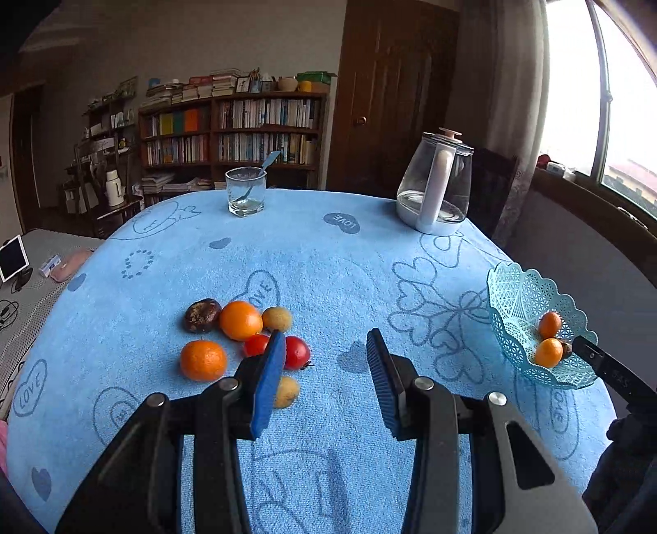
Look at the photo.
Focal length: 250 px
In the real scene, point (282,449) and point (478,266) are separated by 393 millimetres, point to point.
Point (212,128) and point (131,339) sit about 1854 millimetres from each other.
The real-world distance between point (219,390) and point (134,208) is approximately 2069 millimetres.
